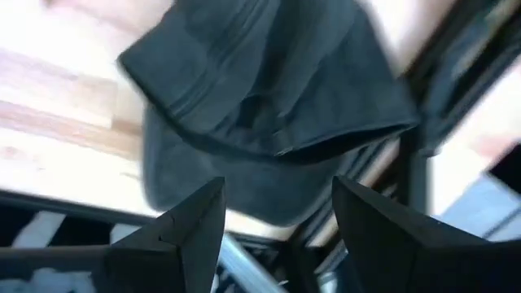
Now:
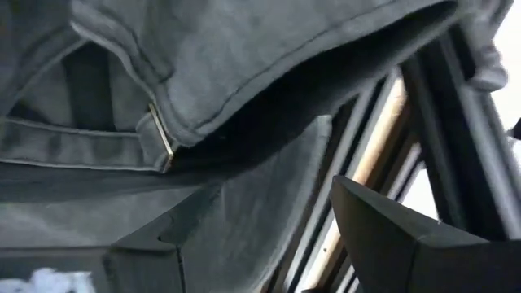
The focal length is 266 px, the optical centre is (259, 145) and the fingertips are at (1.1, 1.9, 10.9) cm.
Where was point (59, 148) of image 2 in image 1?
[229, 134]
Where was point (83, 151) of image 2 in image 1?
[237, 139]
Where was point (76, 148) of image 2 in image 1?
[235, 136]
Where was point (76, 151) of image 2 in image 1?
[235, 138]
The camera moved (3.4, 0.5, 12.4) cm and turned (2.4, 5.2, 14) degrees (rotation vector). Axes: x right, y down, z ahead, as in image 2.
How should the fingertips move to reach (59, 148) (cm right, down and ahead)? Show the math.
Same point in image 1: (229, 134)
Lens distortion: small
Corrected for the turn = (229, 134) rotated by (-2.4, -5.2, -14) degrees = (204, 156)
Disparity in x = 204 - 59 = 145 px
Pixels from centre = 204 - 259 = -55 px
Depth = (focal length × move right - pixels from centre × move ahead) / disparity = (266 × 3.4 - (-55) × 12.4) / 145 = (904.4 - (-682)) / 145 = 1586.4 / 145 = 10.9 cm
Right of the camera = (x - centre x) × depth / focal length = (59 - 259) × 10.9 / 266 = -8.2 cm
Down from the camera = (y - centre y) × depth / focal length = (148 - 145) × 10.9 / 266 = 0.1 cm
Offset = (right, down, depth) - fingertips = (-8.2, 0.1, 10.9) - (1.1, 1.9, 10.9) = (-9.3, -1.8, 0.0) cm
Between the fingers? no
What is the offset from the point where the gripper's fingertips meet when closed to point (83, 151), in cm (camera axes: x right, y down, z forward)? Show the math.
Same point in image 1: (237, 139)
Lens distortion: small
Corrected for the turn = (237, 139) rotated by (-2.4, -5.2, -14) degrees = (213, 159)
Disparity in x = 213 - 83 = 130 px
Pixels from centre = 213 - 259 = -46 px
Depth = (focal length × move right - pixels from centre × move ahead) / disparity = (266 × 3.4 - (-46) × 12.4) / 130 = (904.4 - (-570.4)) / 130 = 1474.8 / 130 = 11.3 cm
Right of the camera = (x - centre x) × depth / focal length = (83 - 259) × 11.3 / 266 = -7.5 cm
Down from the camera = (y - centre y) × depth / focal length = (151 - 145) × 11.3 / 266 = 0.3 cm
Offset = (right, down, depth) - fingertips = (-7.5, 0.3, 11.3) - (1.1, 1.9, 10.9) = (-8.6, -1.6, 0.4) cm
Between the fingers? no
